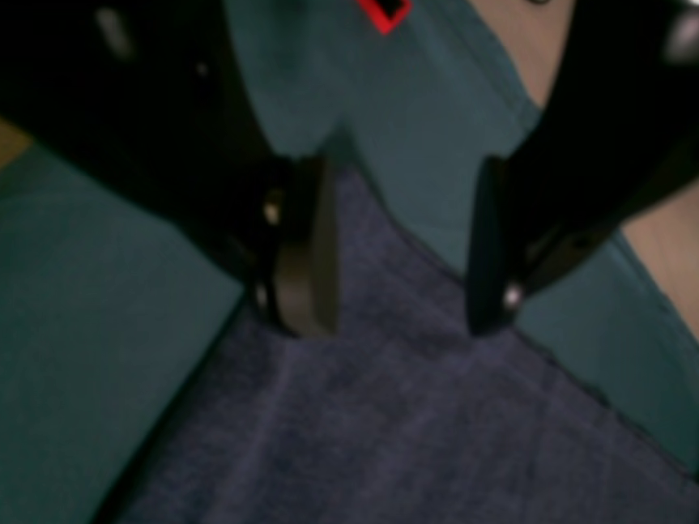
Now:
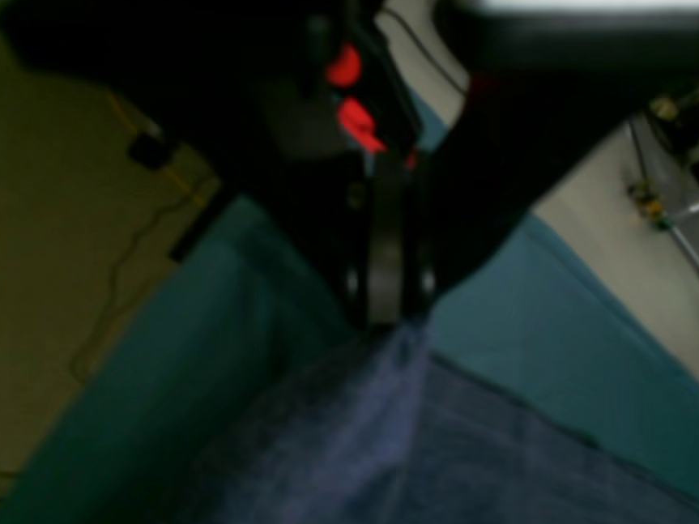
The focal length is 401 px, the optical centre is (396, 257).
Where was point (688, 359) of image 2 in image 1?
[681, 301]
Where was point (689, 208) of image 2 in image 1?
out of view
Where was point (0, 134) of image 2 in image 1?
out of view
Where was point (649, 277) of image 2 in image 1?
[669, 214]
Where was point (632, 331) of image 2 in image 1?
[622, 260]
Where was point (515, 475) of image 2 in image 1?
[432, 340]
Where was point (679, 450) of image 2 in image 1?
[630, 373]
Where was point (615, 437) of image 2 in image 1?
[558, 342]
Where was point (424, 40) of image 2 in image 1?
out of view
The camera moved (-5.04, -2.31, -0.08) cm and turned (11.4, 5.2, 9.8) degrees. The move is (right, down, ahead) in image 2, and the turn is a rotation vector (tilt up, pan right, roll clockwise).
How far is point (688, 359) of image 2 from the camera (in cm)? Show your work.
Same point in image 1: (681, 301)
Lens distortion: too large to triangulate
Depth ≈ 51.5 cm
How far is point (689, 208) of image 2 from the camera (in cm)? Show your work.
Same point in image 1: out of view, so can't triangulate
Depth ≈ 83.2 cm
